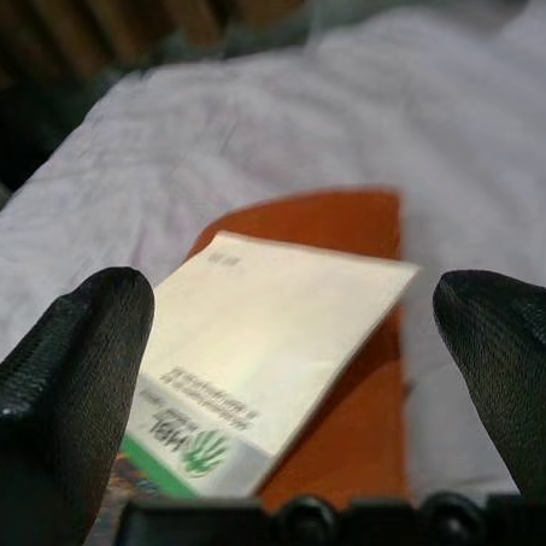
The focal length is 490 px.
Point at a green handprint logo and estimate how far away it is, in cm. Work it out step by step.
Pixel: (205, 452)
Endpoints: (185, 472), (222, 434)
Span in pixels = √((222 − 185)² + (472 − 434)²) = 53 px
Physical span ≈ 2.6 cm
Distance from the camera = focal length × physical span / span in pixels = 490 × 2.6 / 53 = 24.0 cm
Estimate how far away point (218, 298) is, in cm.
36.0
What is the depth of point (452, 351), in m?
0.100
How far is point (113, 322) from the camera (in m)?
0.081
